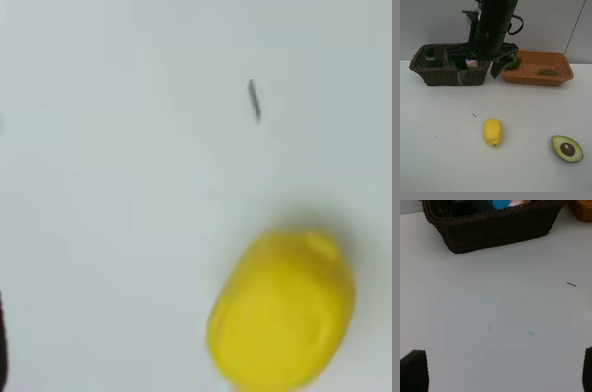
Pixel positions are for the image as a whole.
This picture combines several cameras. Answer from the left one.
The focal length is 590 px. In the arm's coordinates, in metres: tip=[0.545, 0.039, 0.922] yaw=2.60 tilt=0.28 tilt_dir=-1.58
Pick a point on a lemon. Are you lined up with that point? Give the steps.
Lemon: at (282, 319)
Spot straight below the gripper: (241, 164)
Gap right in the picture ≈ 0.021 m
Gap up in the picture ≈ -0.062 m
Picture right, in the arm's axes = (cos(yaw), sin(yaw)) = (cos(2.60), sin(2.60)) = (-0.857, 0.516)
Picture up, in the arm's axes = (-sin(yaw), cos(yaw)) = (-0.516, -0.857)
Move = gap right × picture right + gap up × picture up = 0.021 × (-0.857, 0.516) + (-0.062) × (-0.516, -0.857) = (0.014, 0.064) m
New position = tip + move = (0.545, 0.039) + (0.014, 0.064) = (0.559, 0.103) m
Distance to move = √(0.014² + 0.064²) = 0.066 m
Lined up (within 0.02 m)? 0.066 ≥ 0.02, so no
